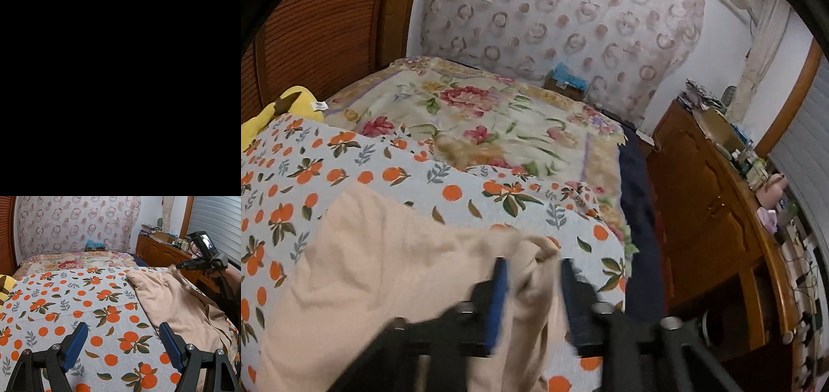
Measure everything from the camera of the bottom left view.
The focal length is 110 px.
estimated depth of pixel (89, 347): 16.0 centimeters
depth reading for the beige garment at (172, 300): 30.0 centimeters
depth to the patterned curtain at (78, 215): 148.3 centimeters
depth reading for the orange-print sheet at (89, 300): 24.7 centimeters
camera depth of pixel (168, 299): 29.9 centimeters
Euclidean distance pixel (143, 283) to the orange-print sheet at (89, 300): 15.6 centimeters
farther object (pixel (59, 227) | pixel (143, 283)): pixel (59, 227)
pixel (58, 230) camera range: 149.5 centimeters
